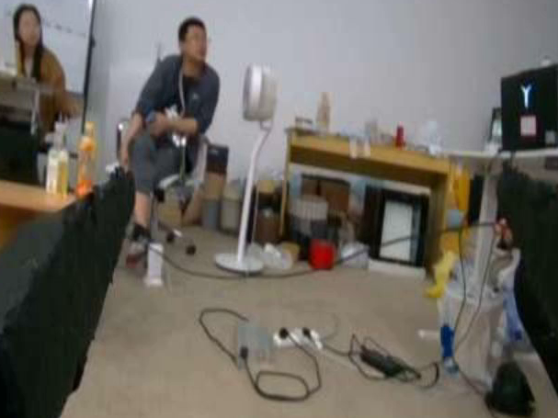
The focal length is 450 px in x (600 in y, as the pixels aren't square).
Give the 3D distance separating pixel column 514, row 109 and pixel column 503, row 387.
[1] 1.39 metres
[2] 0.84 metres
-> 2
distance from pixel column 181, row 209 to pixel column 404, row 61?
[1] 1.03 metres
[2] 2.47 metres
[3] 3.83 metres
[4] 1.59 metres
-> 2
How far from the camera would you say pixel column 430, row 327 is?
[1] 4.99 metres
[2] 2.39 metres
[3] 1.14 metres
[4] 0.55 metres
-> 2
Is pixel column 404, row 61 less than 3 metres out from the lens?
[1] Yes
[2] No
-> 2
